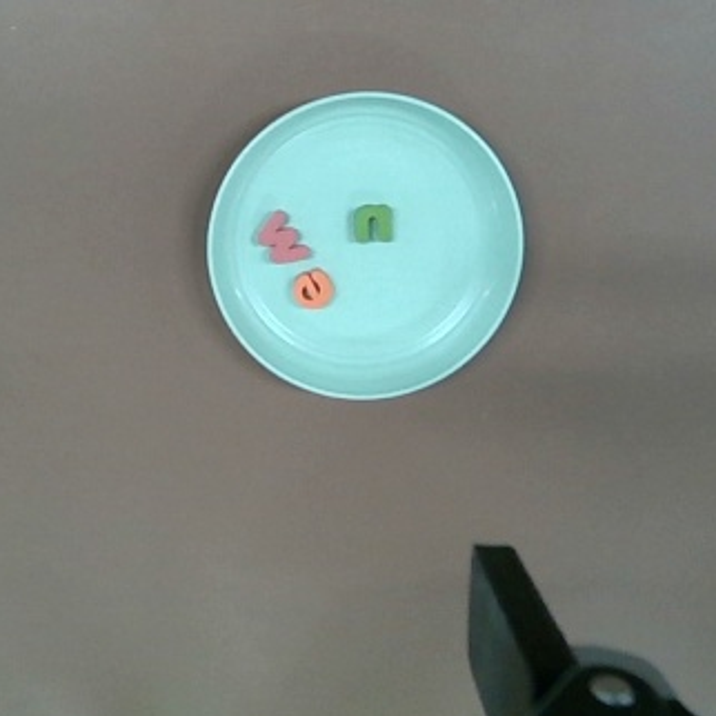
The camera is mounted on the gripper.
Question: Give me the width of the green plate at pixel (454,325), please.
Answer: 198 mm.

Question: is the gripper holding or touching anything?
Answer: nothing visible

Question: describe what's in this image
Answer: A mint-green round plate with a pink, a green and an orange letter-shaped piece on it sits on a plain brownish surface, with a black gripper part at the lower right.

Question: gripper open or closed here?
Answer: Can't tell for sure, since only one black finger is in view.

